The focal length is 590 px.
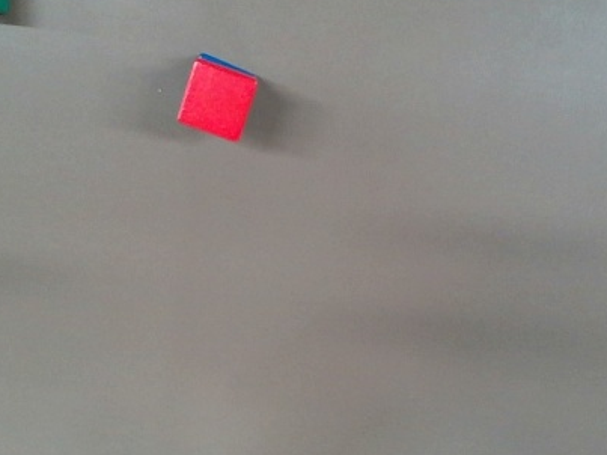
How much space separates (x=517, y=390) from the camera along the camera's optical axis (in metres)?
0.632

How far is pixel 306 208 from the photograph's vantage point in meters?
0.569

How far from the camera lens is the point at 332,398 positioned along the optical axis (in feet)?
2.051

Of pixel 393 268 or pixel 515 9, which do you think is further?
pixel 393 268

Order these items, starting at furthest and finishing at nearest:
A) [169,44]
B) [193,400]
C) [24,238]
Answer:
1. [193,400]
2. [24,238]
3. [169,44]

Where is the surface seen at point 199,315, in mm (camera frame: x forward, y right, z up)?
(593, -107, -91)

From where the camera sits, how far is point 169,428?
62.7 centimetres

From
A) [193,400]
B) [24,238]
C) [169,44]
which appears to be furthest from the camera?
[193,400]

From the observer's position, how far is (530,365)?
2.051 feet

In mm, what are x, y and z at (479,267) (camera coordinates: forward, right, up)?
(594, 178, -41)

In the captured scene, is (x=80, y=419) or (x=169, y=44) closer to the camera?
(x=169, y=44)

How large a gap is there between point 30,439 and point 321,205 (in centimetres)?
41.5

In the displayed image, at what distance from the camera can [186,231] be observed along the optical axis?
57.0 centimetres

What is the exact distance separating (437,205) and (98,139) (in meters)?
0.328

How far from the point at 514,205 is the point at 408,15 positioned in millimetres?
206

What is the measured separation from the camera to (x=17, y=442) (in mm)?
624

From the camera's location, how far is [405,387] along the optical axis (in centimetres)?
62.5

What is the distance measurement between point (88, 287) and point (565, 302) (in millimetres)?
491

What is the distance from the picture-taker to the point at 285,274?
586 millimetres

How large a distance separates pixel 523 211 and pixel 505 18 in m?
0.179

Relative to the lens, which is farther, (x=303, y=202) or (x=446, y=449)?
(x=446, y=449)

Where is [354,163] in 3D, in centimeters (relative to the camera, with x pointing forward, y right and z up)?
(56.0, 4.8, 6.0)

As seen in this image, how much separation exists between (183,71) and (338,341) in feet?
1.006
